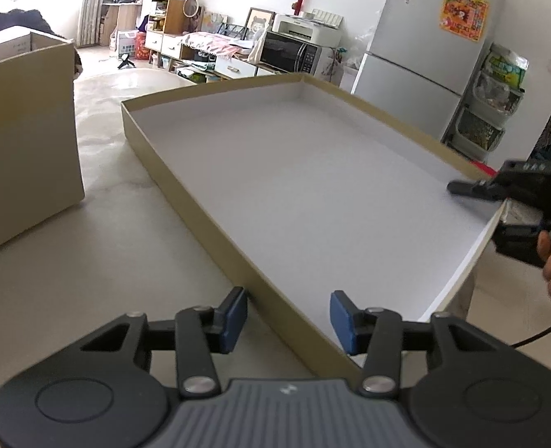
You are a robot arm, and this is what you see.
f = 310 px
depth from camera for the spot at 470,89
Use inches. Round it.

43 in

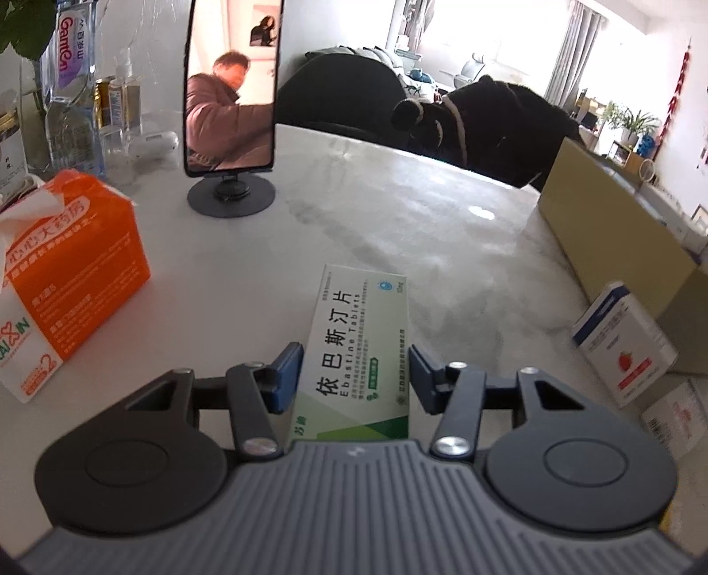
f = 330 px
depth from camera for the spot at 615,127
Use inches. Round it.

95 in

